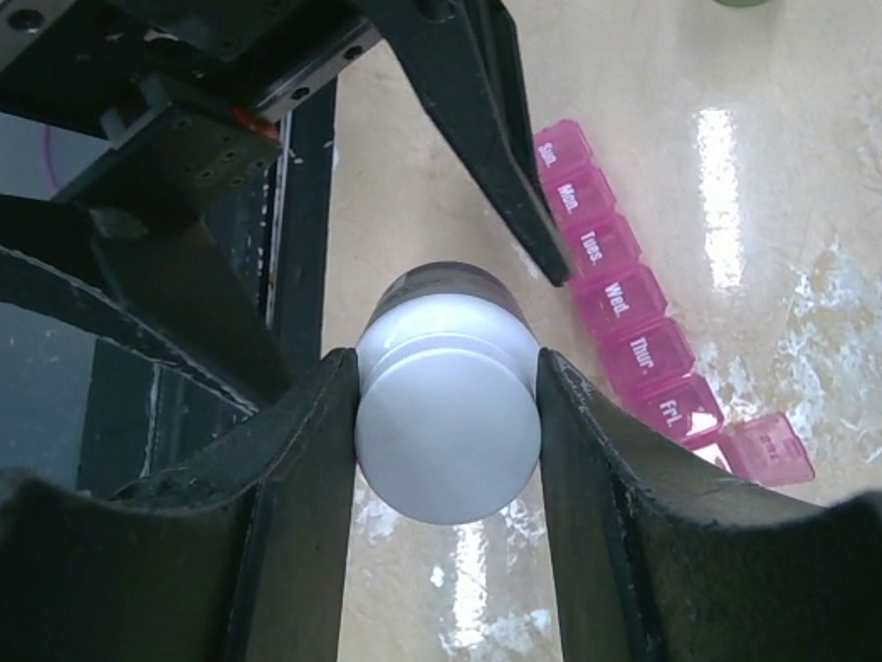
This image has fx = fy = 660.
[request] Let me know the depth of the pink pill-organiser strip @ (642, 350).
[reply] 12.0 in from the camera.
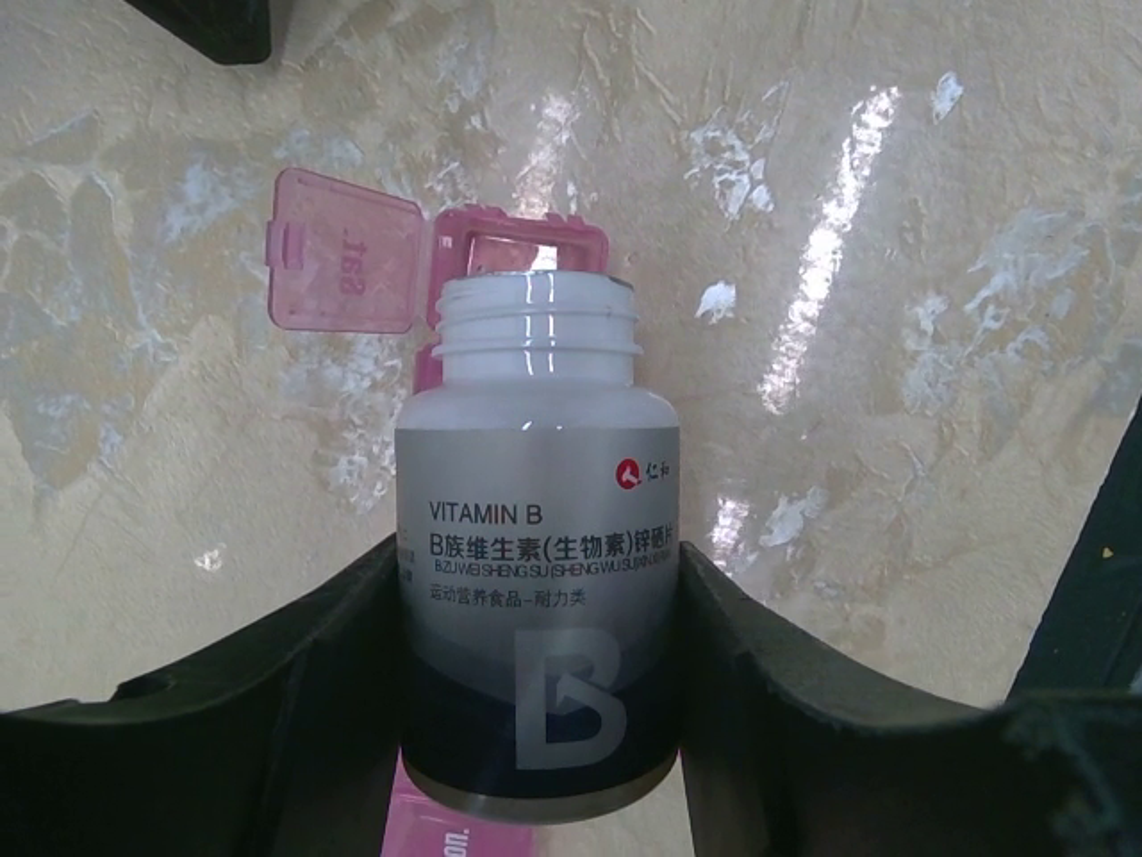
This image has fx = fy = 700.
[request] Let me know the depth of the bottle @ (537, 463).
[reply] 4.1 in from the camera.
